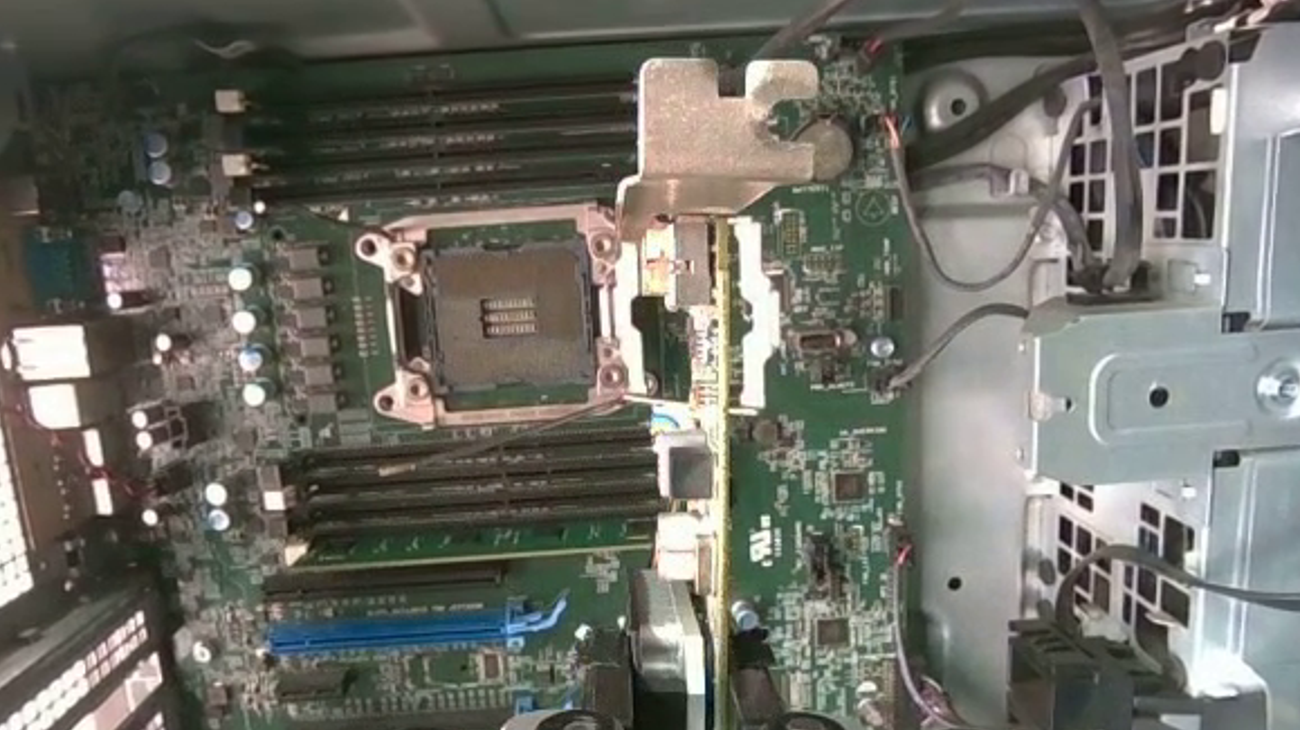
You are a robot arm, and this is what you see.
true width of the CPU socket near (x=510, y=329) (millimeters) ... 85
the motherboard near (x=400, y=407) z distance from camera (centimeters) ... 32.1
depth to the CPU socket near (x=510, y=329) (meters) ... 0.317
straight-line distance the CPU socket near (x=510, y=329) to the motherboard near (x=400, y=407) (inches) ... 1.9
